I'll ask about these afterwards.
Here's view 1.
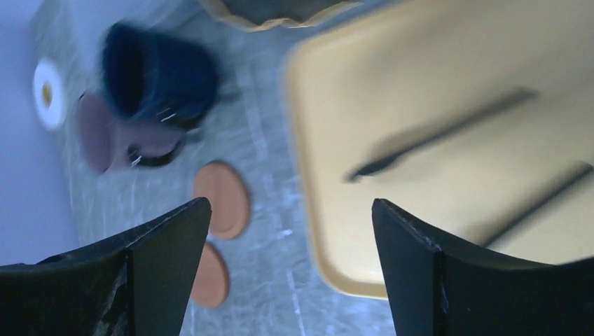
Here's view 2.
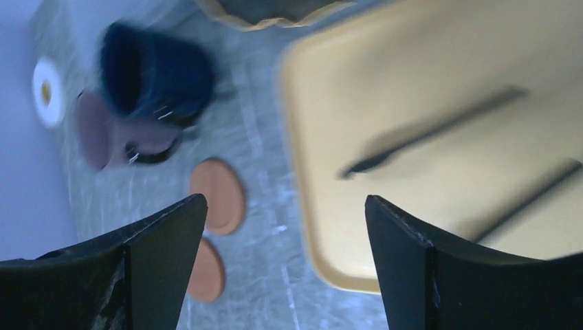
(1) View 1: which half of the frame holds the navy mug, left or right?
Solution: left
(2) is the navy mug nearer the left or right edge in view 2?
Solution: left
